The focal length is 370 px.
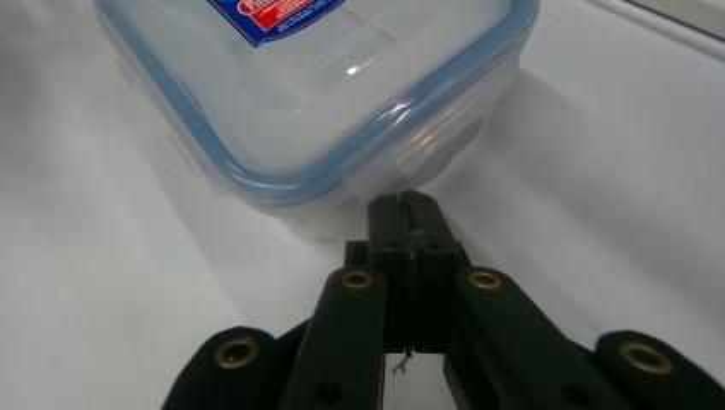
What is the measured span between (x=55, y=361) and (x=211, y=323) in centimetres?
5.3

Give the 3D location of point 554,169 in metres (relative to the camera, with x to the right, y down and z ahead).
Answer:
(0.064, -0.012, 0.123)

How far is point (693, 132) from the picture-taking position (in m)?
0.12

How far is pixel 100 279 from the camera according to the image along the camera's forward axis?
0.13 m

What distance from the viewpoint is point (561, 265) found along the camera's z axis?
4.30 inches

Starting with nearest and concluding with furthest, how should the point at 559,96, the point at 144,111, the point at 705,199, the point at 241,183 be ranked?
the point at 241,183 → the point at 705,199 → the point at 559,96 → the point at 144,111

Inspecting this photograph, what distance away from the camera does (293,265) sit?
12.2 cm

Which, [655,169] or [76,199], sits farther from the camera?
[76,199]

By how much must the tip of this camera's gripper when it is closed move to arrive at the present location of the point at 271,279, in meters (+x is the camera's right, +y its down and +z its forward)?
(-0.038, 0.016, 0.009)

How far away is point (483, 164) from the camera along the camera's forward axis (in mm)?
128

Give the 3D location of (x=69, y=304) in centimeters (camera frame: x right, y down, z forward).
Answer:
(-10.1, 3.4, 12.7)

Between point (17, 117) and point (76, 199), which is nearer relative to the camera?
point (76, 199)

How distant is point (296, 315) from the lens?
0.11m

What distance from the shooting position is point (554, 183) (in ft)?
0.40

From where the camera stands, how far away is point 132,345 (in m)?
0.12

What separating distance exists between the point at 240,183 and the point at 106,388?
8.7 centimetres

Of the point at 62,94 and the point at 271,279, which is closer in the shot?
the point at 271,279

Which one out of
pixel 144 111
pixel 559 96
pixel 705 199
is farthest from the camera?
pixel 144 111

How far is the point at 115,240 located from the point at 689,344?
0.598ft

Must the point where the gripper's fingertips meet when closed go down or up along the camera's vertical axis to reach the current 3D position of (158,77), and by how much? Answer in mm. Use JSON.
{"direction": "up", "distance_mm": 43}

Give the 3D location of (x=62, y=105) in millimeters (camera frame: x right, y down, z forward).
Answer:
(-142, -48, 175)

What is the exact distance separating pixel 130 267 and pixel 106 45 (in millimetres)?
132

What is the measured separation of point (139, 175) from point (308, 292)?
0.291ft

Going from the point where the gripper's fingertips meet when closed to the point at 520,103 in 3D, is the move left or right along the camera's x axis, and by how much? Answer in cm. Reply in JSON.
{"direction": "right", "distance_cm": 5.0}

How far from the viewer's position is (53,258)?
0.449ft

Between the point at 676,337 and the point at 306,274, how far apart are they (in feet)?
0.34

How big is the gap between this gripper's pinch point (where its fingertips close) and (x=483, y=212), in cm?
3.2
